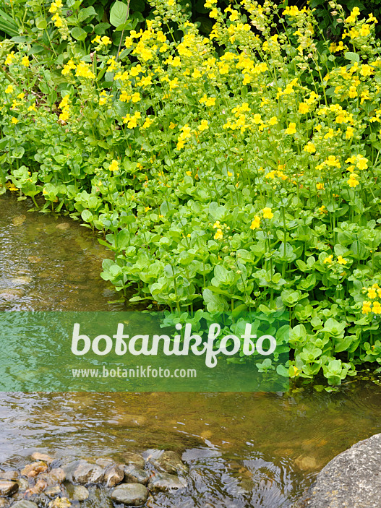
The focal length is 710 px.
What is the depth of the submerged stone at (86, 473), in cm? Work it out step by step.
Edge pixels: (63, 467), (103, 478)
Real size ~ 12.0 cm
Size in pixels = sqrt((103 - 63)**2 + (478 - 467)**2) = 41 px
Depth = focal length * real size / size in pixels = 710 * 12.0 / 41 = 207.8 cm
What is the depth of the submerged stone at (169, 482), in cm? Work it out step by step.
Edge pixels: (148, 482), (187, 485)
Real size ~ 11.1 cm
Size in pixels = sqrt((187 - 148)**2 + (485 - 482)**2) = 39 px
Depth = focal length * real size / size in pixels = 710 * 11.1 / 39 = 202.1 cm
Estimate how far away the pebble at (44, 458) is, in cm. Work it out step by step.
Edge pixels: (31, 453), (55, 459)
Real size ~ 7.2 cm
Size in pixels = sqrt((55 - 31)**2 + (459 - 453)**2) = 25 px
Depth = focal length * real size / size in pixels = 710 * 7.2 / 25 = 204.5 cm
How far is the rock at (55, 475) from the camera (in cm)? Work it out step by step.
Edge pixels: (46, 482), (65, 473)
Real size ~ 5.9 cm
Size in pixels = sqrt((65 - 46)**2 + (482 - 473)**2) = 21 px
Depth = focal length * real size / size in pixels = 710 * 5.9 / 21 = 199.5 cm
